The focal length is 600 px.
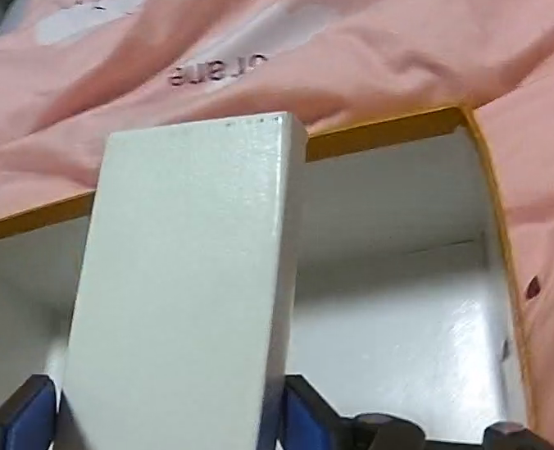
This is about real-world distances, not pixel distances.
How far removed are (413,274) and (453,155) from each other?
93 millimetres

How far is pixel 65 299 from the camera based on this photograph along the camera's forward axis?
15.31 inches

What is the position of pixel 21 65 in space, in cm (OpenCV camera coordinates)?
(-25.3, -16.5, 57.0)

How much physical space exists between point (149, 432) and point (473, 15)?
362 millimetres

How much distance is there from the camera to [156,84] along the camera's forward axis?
507mm

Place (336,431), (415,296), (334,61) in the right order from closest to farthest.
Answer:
(336,431), (415,296), (334,61)

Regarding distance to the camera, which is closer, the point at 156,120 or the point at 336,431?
the point at 336,431

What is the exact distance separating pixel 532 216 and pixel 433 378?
105 mm

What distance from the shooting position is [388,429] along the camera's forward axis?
0.10 m

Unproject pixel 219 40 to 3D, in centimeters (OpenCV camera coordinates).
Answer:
(-4.5, -15.4, 49.5)

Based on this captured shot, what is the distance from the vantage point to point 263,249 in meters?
0.13

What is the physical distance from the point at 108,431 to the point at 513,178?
28.8 cm

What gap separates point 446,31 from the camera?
386mm

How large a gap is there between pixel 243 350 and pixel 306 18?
0.39 metres

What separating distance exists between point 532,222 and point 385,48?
15.0 cm

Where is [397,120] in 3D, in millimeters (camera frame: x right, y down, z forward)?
(52, -44, 255)

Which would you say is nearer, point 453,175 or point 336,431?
point 336,431

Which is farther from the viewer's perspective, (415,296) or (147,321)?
(415,296)

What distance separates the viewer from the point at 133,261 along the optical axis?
130mm

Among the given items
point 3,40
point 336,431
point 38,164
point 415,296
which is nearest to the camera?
point 336,431

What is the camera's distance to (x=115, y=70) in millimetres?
512

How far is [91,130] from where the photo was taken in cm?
47.3

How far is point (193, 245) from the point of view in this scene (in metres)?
0.13
